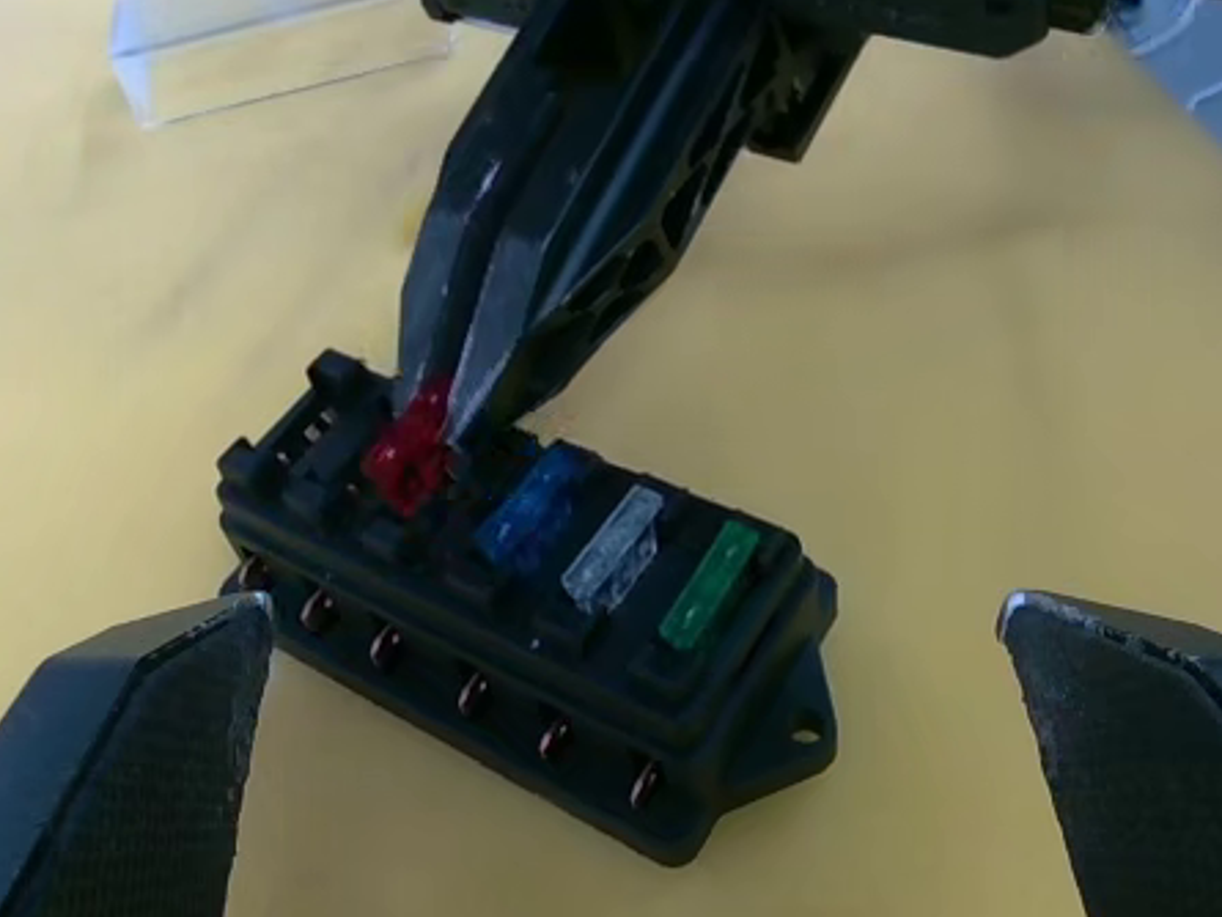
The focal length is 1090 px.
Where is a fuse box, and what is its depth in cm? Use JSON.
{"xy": [605, 632], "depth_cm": 14.1}
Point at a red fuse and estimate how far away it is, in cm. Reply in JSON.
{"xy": [410, 459], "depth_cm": 15.5}
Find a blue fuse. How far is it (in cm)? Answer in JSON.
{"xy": [520, 531], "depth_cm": 14.5}
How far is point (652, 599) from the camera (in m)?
0.142
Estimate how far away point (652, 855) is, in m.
0.147
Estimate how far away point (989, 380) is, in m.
0.194
